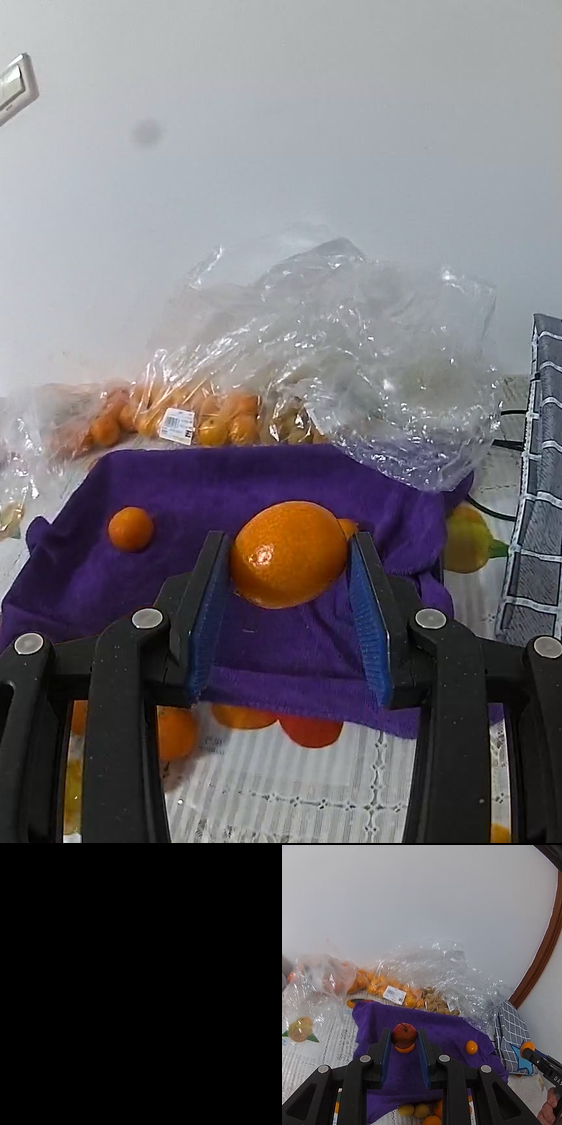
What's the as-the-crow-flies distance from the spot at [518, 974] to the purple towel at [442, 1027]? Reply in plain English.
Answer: Roughly 52.5 centimetres.
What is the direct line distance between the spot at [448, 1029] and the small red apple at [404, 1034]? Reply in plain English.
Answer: About 28.2 centimetres.
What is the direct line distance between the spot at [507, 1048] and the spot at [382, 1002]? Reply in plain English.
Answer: Around 43.6 centimetres, point to point.
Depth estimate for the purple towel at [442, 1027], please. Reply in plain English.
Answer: 36.1 centimetres.
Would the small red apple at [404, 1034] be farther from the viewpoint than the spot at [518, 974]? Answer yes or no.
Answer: no
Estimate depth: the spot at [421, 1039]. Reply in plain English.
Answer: 10.0 centimetres from the camera.
